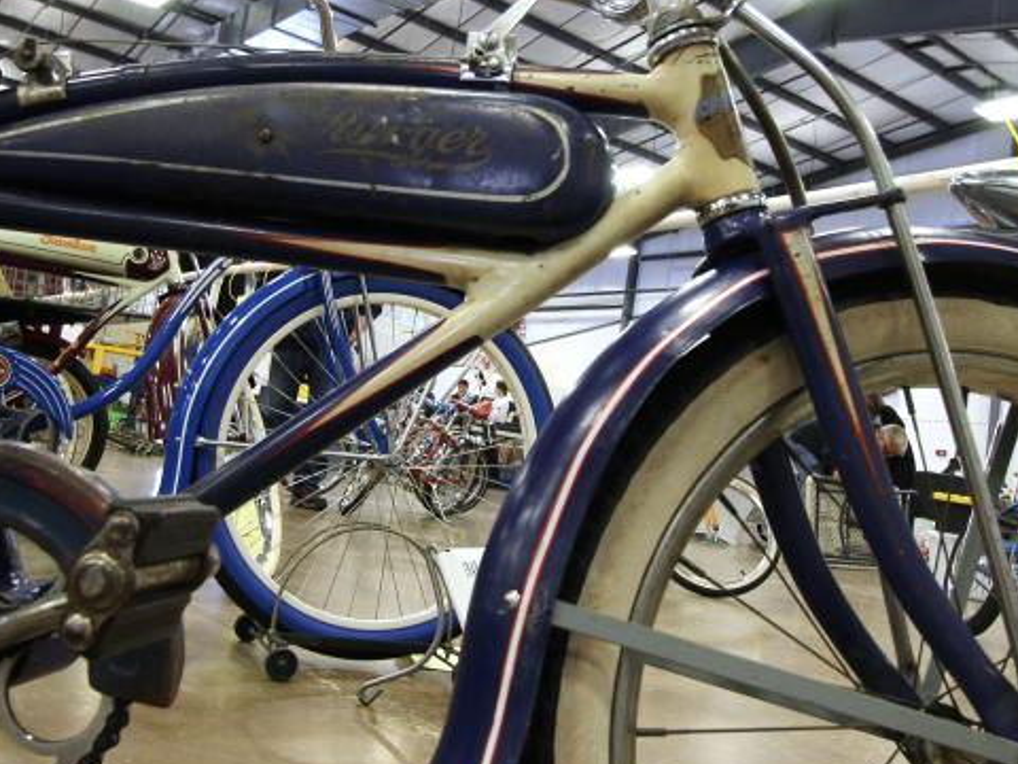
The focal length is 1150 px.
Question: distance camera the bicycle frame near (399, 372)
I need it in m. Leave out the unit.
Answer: 0.865

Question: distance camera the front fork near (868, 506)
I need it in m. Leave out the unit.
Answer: 0.804

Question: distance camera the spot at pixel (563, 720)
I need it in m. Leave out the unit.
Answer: 0.707

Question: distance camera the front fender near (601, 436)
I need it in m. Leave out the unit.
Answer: 0.730

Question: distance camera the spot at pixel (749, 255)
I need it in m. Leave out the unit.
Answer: 0.816

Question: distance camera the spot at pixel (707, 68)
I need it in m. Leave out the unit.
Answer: 0.852

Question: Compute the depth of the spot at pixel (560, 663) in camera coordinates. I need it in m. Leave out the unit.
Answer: 0.712

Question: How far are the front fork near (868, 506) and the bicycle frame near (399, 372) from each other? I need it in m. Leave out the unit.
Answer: 0.345

